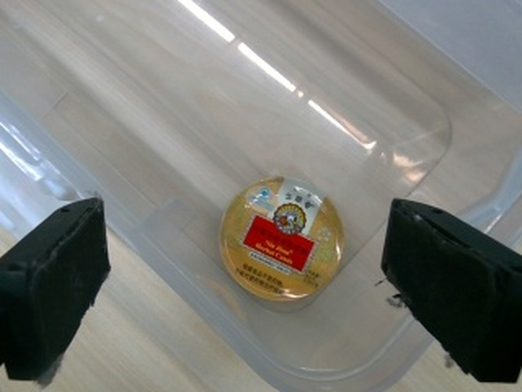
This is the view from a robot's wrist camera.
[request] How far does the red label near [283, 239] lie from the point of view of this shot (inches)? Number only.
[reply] 7.7
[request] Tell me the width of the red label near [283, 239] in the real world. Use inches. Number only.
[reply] 0.6
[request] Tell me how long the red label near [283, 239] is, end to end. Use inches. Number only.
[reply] 1.4
